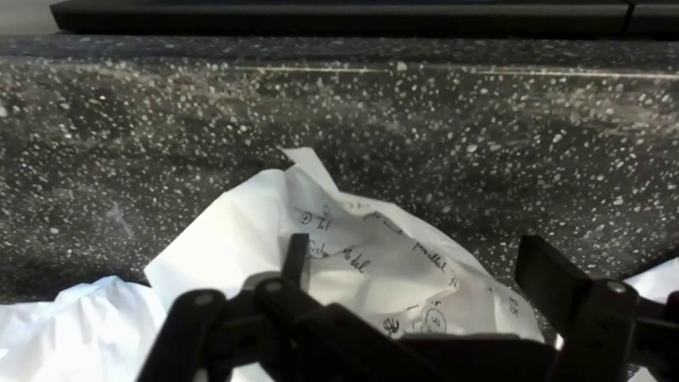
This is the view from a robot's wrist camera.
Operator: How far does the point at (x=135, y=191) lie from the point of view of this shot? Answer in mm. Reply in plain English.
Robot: Looking through the camera, the point at (x=135, y=191) is about 194 millimeters away.
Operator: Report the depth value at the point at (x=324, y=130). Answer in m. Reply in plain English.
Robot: The z-distance from the camera to the point at (x=324, y=130) is 0.160 meters.
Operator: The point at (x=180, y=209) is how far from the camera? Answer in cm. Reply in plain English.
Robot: Along the camera's viewing axis, the point at (x=180, y=209) is 19.7 centimeters out.
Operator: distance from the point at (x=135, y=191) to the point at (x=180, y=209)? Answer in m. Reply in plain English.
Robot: As the crow flies, the point at (x=135, y=191) to the point at (x=180, y=209) is 0.023 meters.
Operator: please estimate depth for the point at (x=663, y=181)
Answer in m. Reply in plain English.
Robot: Relative to the camera, the point at (x=663, y=181) sits at a depth of 0.154 meters.
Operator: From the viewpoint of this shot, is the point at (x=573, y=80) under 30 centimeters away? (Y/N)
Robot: Y.
